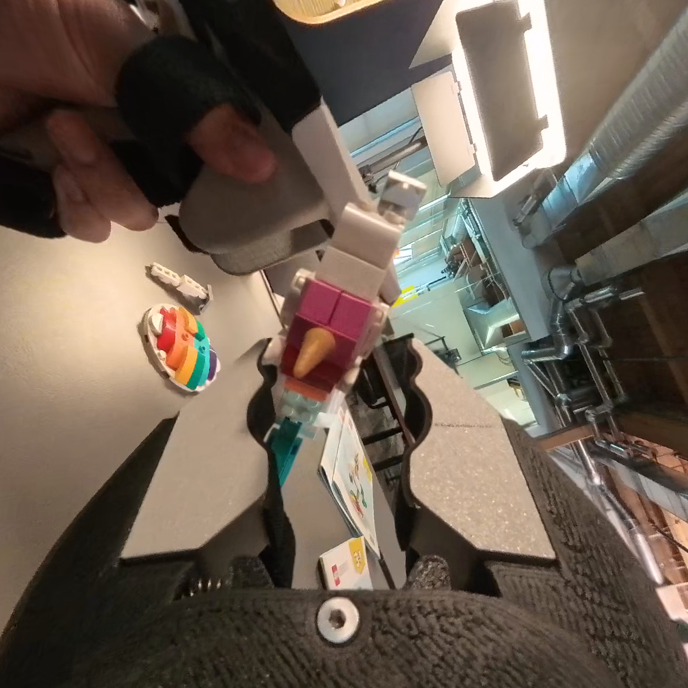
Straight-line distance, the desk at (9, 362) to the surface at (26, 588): 81 millimetres.
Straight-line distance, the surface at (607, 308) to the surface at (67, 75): 5119 millimetres.
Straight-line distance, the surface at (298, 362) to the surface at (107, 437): 117 millimetres.
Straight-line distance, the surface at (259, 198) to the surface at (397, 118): 5477 millimetres.
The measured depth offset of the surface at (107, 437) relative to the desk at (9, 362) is 24 millimetres.
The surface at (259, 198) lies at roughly 124 millimetres from the camera.
